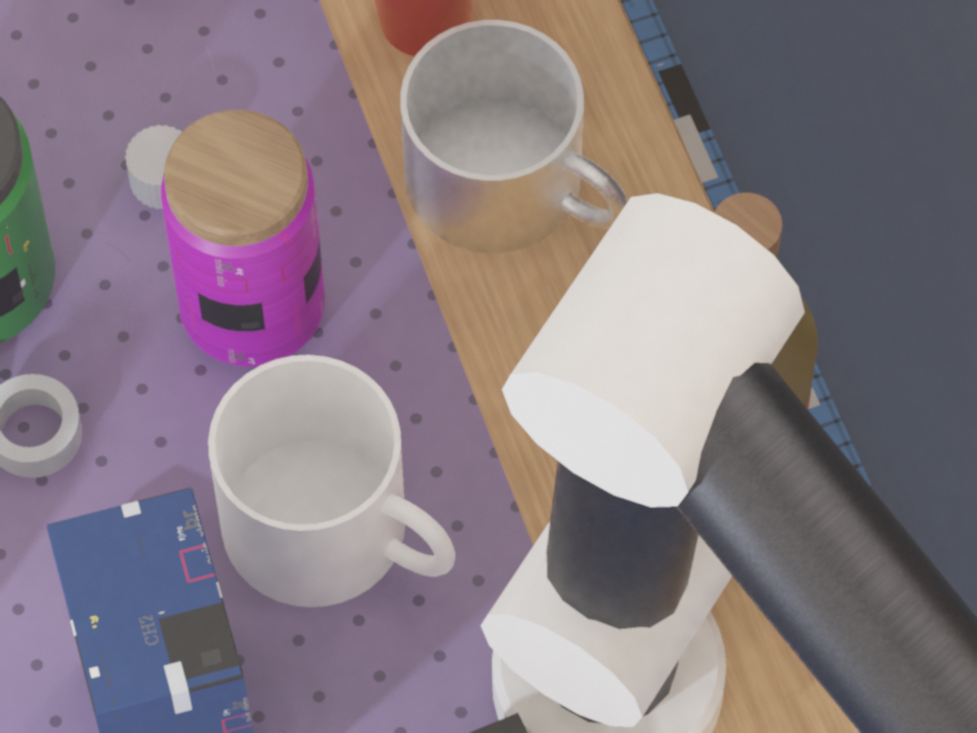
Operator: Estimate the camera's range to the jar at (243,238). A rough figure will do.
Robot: ~196 cm
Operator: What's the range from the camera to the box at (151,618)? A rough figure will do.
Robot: ~185 cm
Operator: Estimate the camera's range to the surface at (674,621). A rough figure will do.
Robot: ~187 cm
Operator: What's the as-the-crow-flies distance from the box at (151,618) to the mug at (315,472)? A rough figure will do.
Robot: ~23 cm
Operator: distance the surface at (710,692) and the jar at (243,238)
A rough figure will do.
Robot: ~31 cm
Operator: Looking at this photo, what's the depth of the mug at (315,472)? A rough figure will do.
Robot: ~206 cm
